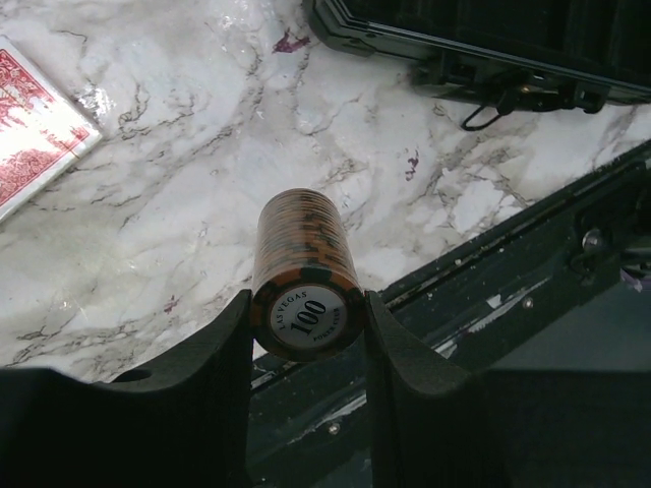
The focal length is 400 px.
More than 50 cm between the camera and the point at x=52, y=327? Nope.
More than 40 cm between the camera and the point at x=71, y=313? Nope.
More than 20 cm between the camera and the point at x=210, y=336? Nope.
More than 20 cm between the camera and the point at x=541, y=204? Yep.
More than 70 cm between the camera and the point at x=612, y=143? Nope.
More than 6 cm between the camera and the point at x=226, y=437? Yep.
